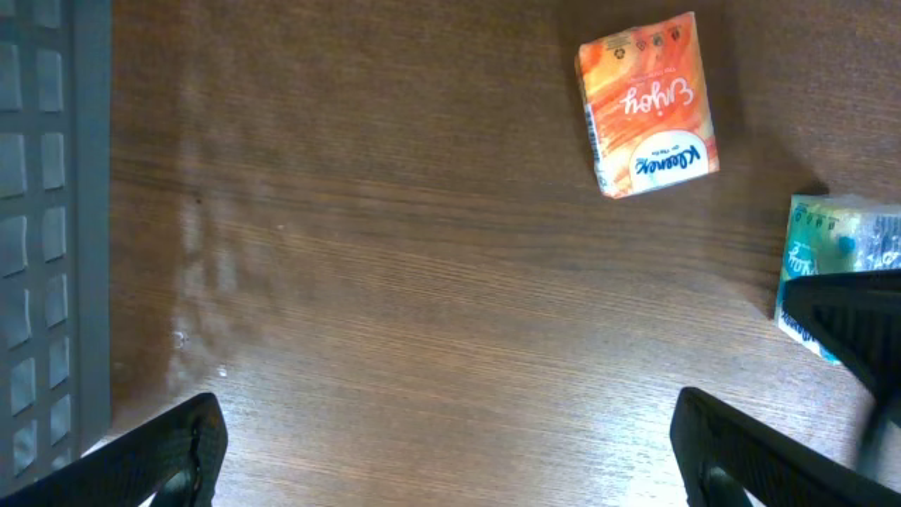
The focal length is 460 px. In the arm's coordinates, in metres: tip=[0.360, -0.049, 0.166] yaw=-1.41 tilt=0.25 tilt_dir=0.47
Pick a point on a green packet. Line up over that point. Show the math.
Green packet: pixel (842, 238)
Where the gripper would land: (474, 247)
Gap right in the image ≈ 0.173 m
Gap up in the image ≈ 0.017 m
Image right, in the arm's axes = (cos(yaw), sin(yaw)) = (cos(-1.41), sin(-1.41)) = (0.160, -0.987)
Image up, in the arm's axes = (-sin(yaw), cos(yaw)) = (0.987, 0.160)
Move = gap right × image right + gap up × image up = 0.173 × (0.160, -0.987) + 0.017 × (0.987, 0.160) = (0.044, -0.168) m
Target = tip + move = (0.360, -0.049) + (0.044, -0.168) = (0.404, -0.217) m
Length of the move = √(0.044² + (-0.168)²) = 0.174 m
Already lined up (within 0.02 m)? 0.174 ≥ 0.02, so no
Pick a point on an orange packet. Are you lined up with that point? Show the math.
Orange packet: pixel (639, 69)
Where the gripper would land: (474, 247)
Gap right in the image ≈ 0.076 m
Gap up in the image ≈ 0.092 m
Image right, in the arm's axes = (cos(yaw), sin(yaw)) = (cos(-1.41), sin(-1.41)) = (0.160, -0.987)
Image up, in the arm's axes = (-sin(yaw), cos(yaw)) = (0.987, 0.160)
Move = gap right × image right + gap up × image up = 0.076 × (0.160, -0.987) + 0.092 × (0.987, 0.160) = (0.103, -0.060) m
Target = tip + move = (0.360, -0.049) + (0.103, -0.060) = (0.463, -0.109) m
Length of the move = √(0.103² + (-0.060)²) = 0.119 m
Lined up (within 0.02 m)? 0.119 ≥ 0.02, so no
